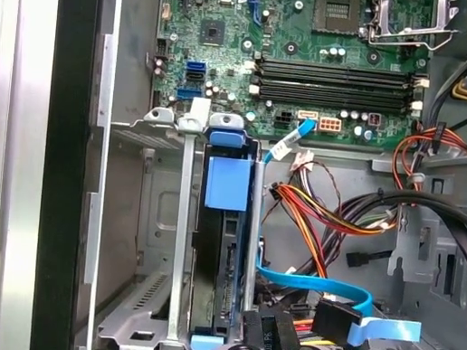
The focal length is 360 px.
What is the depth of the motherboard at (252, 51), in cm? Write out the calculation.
Actual size: about 24.0 cm
Endpoints: (157, 47), (427, 59)
Size in the image = sqrt((427 - 157)^2 + (59 - 47)^2) = 270 px
Depth = focal length * actual size / size in the image = 360 * 24.0 / 270 = 32.0 cm
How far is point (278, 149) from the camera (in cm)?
26.9
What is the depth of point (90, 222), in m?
0.171
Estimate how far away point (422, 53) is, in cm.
31.7
